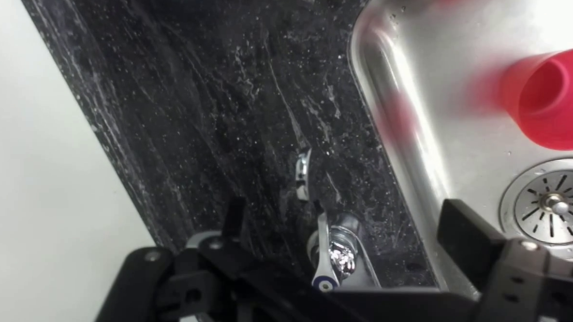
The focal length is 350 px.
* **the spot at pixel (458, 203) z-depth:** 15.0 cm
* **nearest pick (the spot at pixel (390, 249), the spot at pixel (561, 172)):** the spot at pixel (390, 249)
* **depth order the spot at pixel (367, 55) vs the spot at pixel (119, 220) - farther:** the spot at pixel (367, 55)
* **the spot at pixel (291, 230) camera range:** 30.0 cm
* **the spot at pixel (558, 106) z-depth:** 33.7 cm
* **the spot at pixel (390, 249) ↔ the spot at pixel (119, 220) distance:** 19.7 cm
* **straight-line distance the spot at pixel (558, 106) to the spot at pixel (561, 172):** 7.9 cm
